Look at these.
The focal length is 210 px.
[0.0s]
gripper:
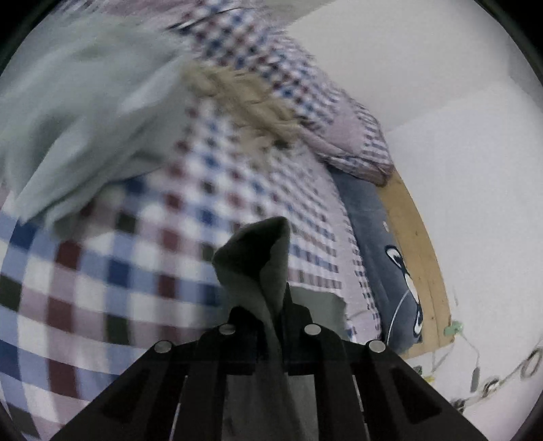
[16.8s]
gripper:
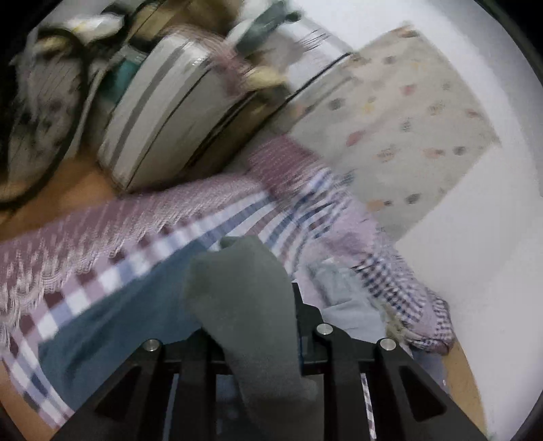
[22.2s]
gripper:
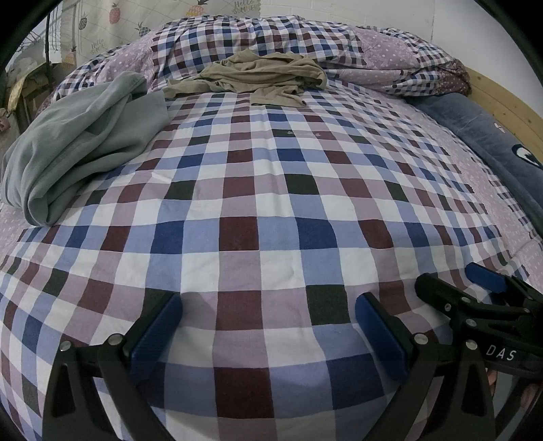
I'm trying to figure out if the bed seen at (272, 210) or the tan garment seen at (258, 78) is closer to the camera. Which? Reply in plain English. It looks like the bed is nearer.
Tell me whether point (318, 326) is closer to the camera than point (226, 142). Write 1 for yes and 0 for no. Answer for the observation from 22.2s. 1
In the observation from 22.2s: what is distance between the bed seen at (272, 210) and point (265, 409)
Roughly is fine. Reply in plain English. I'd say 13 centimetres.
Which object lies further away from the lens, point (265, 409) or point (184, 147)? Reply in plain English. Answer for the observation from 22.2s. I think point (184, 147).
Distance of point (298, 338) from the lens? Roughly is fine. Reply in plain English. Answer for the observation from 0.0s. About 8 centimetres from the camera.
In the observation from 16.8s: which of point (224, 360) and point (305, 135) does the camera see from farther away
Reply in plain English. That's point (305, 135).
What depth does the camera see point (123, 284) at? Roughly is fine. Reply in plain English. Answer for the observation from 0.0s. Roughly 13 centimetres from the viewpoint.
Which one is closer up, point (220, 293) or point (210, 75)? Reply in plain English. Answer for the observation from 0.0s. Going with point (220, 293).
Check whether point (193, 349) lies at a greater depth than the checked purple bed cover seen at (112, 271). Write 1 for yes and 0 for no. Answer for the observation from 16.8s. 0
